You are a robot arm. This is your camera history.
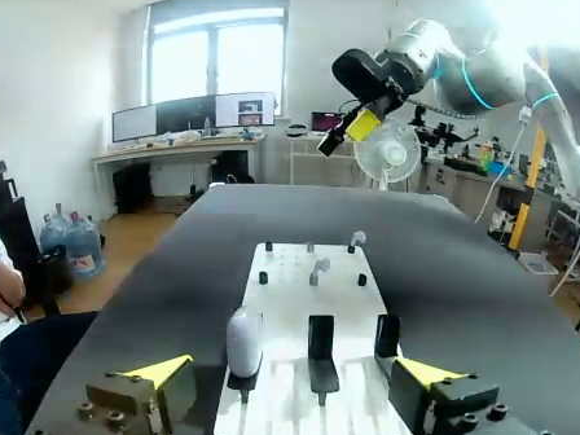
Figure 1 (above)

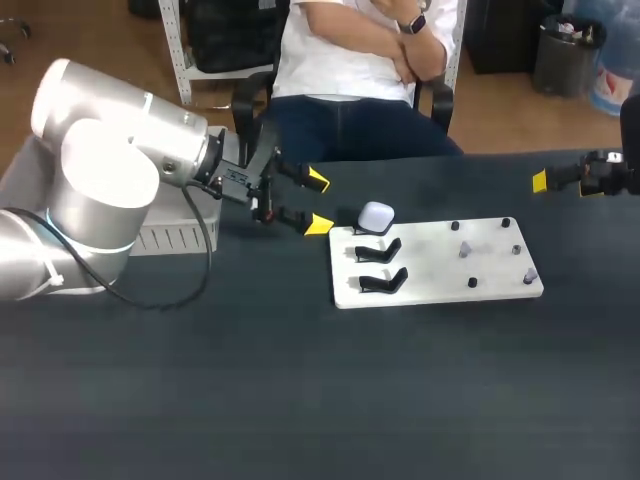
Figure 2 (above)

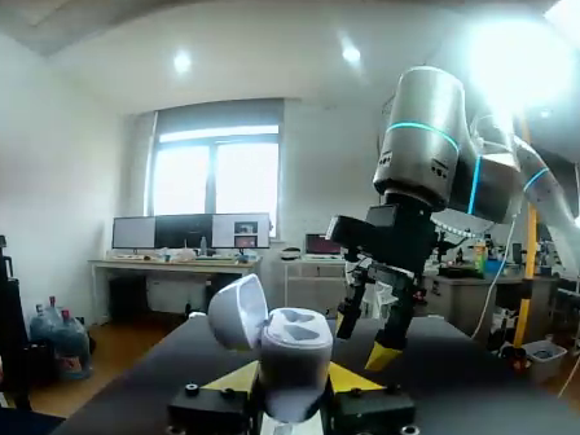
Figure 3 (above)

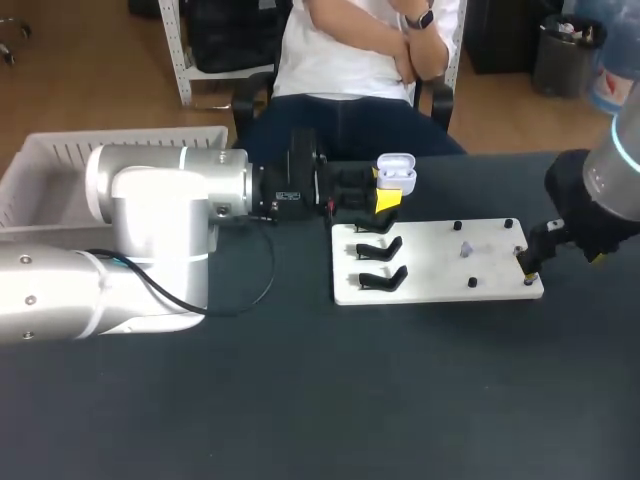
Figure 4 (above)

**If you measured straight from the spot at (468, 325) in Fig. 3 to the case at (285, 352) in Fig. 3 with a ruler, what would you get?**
Going straight from the spot at (468, 325) in Fig. 3 to the case at (285, 352) in Fig. 3 covers 1.66 meters.

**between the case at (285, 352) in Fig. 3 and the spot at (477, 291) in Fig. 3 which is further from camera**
As for the case at (285, 352) in Fig. 3 and the spot at (477, 291) in Fig. 3, the farther away is the spot at (477, 291) in Fig. 3.

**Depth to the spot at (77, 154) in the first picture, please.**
Seen from the camera, the spot at (77, 154) in the first picture lies at a depth of 2.00 meters.

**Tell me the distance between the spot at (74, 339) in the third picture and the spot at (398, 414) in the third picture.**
The straight-line distance between the spot at (74, 339) in the third picture and the spot at (398, 414) in the third picture is 1.99 meters.

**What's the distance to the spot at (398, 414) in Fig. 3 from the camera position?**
The spot at (398, 414) in Fig. 3 lies at roughly 0.06 meters from the camera.

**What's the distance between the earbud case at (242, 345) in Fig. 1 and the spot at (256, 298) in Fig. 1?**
The actual distance between the earbud case at (242, 345) in Fig. 1 and the spot at (256, 298) in Fig. 1 is close to 0.12 meters.

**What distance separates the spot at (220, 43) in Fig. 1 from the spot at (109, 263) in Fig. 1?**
In the real scene, the spot at (220, 43) in Fig. 1 and the spot at (109, 263) in Fig. 1 are separated by 2.49 meters, point to point.

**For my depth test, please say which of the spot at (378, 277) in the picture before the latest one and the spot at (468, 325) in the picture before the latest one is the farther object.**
Between the spot at (468, 325) in the picture before the latest one and the spot at (378, 277) in the picture before the latest one, the one that lies farther from the camera is the spot at (468, 325) in the picture before the latest one.

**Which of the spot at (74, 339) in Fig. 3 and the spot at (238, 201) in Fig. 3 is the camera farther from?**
Ranking the spot at (74, 339) in Fig. 3 and the spot at (238, 201) in Fig. 3 by depth, the farther comes out as the spot at (238, 201) in Fig. 3.

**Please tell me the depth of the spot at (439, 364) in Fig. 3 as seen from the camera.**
The estimated depth of the spot at (439, 364) in Fig. 3 from the camera is 0.37 meters.

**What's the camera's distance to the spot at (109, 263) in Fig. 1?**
In camera coordinates, the spot at (109, 263) in Fig. 1 has a depth of 1.71 meters.

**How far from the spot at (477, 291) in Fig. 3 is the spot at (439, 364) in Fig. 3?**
distance from the spot at (439, 364) in Fig. 3 to the spot at (477, 291) in Fig. 3 is roughly 1.22 meters

